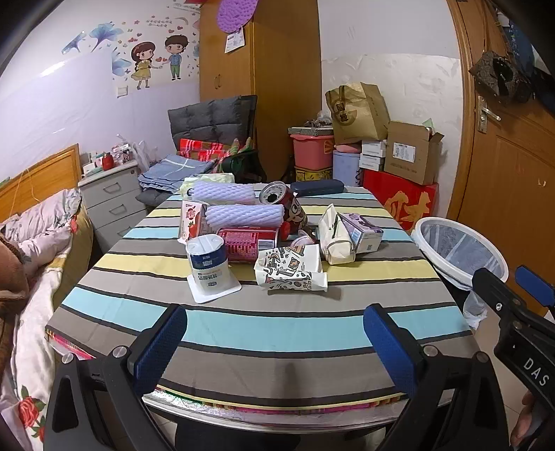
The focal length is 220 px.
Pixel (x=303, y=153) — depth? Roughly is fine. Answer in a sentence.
Its depth is about 1183 mm.
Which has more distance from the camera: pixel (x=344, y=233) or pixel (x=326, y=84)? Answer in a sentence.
Pixel (x=326, y=84) is the more distant one.
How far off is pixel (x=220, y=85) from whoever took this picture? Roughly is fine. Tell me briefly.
Approximately 1164 mm.
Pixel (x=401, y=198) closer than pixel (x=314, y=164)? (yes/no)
Yes
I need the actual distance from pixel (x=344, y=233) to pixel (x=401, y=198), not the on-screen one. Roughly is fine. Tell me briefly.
841 mm or so.
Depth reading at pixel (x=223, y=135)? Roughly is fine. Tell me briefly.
937 mm, roughly.
